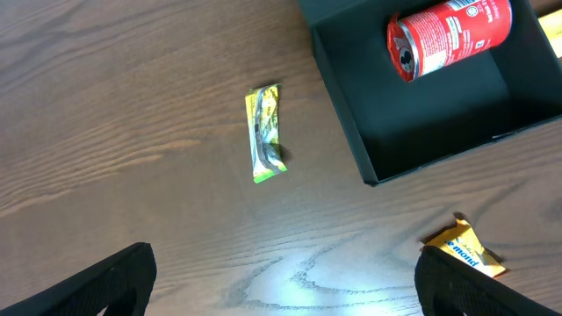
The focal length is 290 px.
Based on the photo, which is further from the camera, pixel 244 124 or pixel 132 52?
pixel 132 52

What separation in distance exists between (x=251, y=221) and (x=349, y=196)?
132 mm

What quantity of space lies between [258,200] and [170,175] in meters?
0.132

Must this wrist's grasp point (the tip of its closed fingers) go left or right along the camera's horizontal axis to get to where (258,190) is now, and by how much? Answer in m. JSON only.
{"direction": "left", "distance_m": 0.032}

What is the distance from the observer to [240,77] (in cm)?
39.4

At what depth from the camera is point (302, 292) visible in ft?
1.192

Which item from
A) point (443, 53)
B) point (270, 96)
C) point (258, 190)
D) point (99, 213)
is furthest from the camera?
point (99, 213)

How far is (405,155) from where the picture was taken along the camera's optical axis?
0.349m

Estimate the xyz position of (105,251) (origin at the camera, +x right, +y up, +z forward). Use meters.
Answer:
(-0.260, -0.137, 0.414)

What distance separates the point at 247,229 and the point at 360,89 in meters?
0.235

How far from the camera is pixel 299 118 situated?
0.376m

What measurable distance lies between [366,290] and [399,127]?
20.5 cm

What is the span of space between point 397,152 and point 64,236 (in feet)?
1.622

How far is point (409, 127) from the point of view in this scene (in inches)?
13.80

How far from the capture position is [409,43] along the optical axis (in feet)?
0.953

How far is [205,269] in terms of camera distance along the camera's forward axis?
0.387 metres

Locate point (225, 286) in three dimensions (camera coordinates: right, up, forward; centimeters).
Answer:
(-7.8, -17.2, 38.1)

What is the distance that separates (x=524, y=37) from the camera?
0.283m

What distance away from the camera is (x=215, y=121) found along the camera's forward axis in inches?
15.60

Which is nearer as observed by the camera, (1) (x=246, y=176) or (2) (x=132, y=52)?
(1) (x=246, y=176)

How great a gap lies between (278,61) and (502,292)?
36.5cm

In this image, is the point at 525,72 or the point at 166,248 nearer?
the point at 525,72

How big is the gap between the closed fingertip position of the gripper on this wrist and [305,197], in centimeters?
27.6

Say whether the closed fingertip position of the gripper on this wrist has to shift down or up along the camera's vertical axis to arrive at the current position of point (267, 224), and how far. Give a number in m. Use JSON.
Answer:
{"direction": "down", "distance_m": 0.053}

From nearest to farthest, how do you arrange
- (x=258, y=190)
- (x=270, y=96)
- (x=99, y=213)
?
1. (x=270, y=96)
2. (x=258, y=190)
3. (x=99, y=213)

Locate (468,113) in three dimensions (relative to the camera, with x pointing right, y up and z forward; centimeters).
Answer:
(22.3, 5.4, 34.1)

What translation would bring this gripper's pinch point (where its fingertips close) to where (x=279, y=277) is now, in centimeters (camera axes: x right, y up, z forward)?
(-0.3, -12.1, 27.4)
